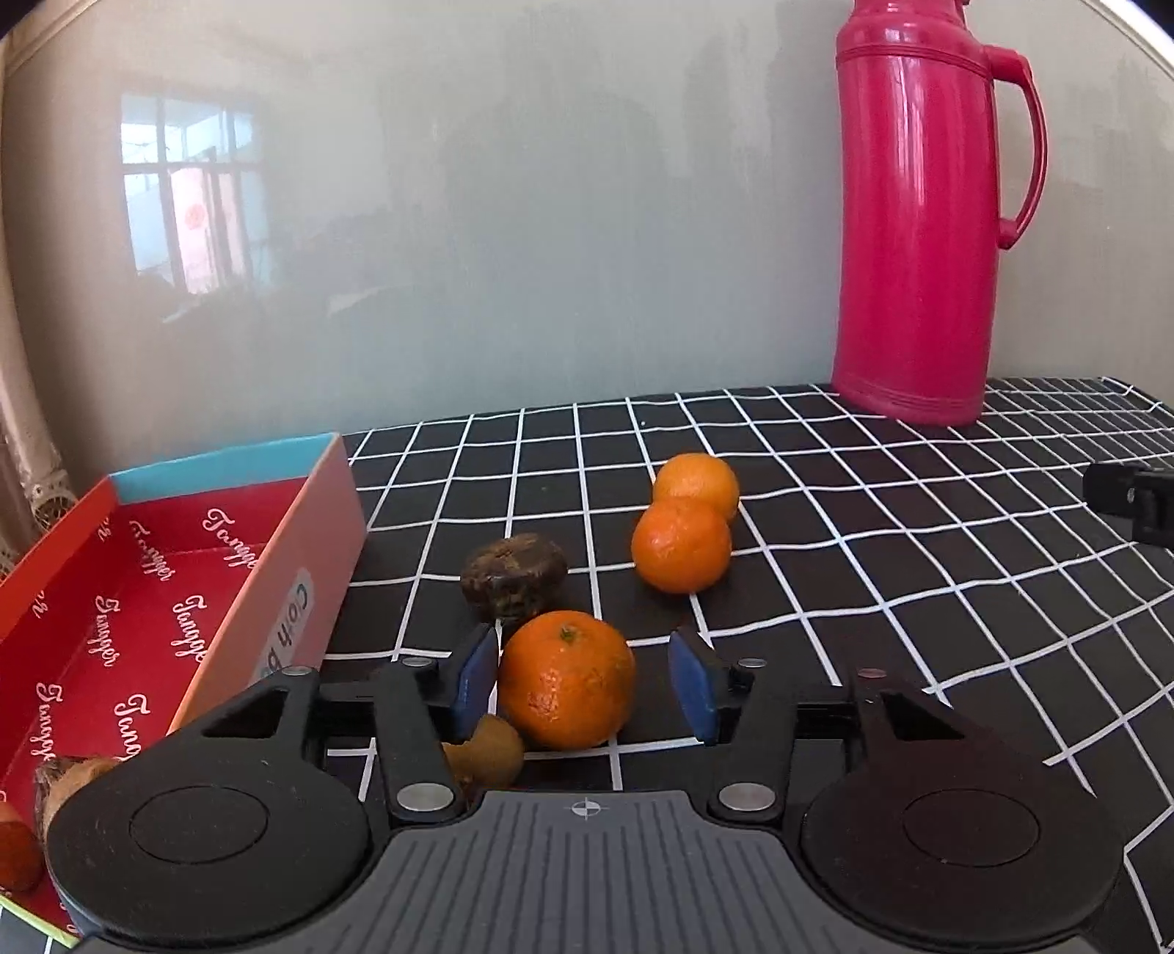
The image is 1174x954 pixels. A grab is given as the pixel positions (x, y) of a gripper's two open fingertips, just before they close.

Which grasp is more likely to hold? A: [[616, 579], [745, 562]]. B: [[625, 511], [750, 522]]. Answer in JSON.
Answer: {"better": "A", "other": "misses"}

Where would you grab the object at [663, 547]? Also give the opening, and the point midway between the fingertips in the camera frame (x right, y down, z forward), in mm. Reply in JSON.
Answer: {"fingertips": [[610, 562], [753, 571]], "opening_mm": 59, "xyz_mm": [39, 25, 222]}

